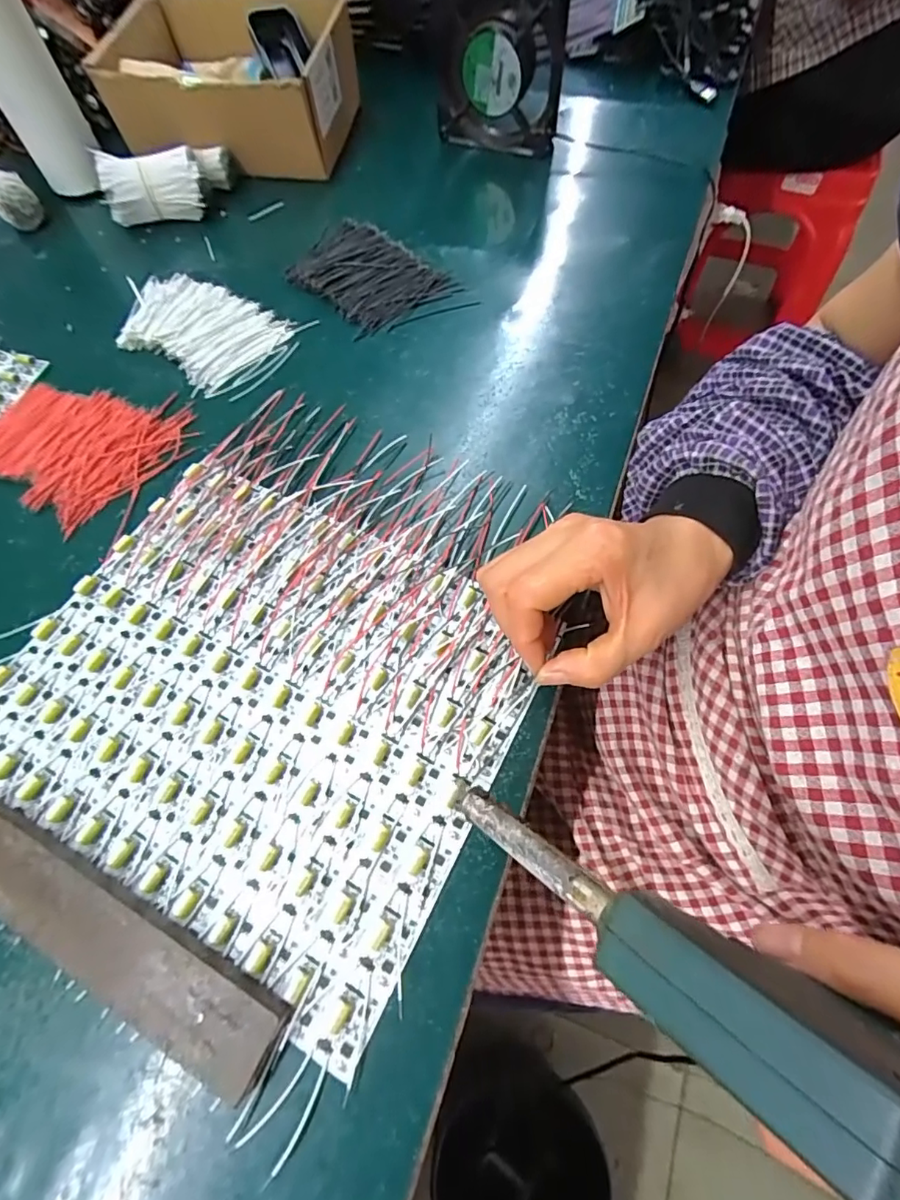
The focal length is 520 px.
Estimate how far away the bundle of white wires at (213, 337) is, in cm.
44.7
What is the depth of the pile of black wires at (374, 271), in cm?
46.5
